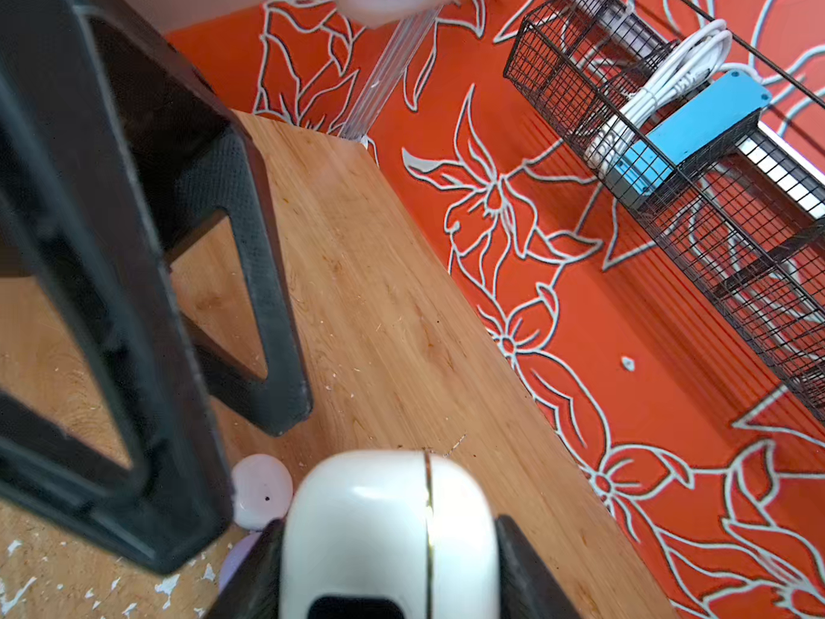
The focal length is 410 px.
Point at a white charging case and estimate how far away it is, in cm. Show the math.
Position in the image: (389, 573)
Opposite edges: (281, 565), (498, 565)
Apparent size = 498 - 281 = 217 px
Real size ≈ 4.2 cm
Distance from the camera = focal length · real size / apparent size = 410 · 4.2 / 217 = 7.9 cm
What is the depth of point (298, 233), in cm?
52.6
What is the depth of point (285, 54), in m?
0.652
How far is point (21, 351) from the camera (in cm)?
27.3
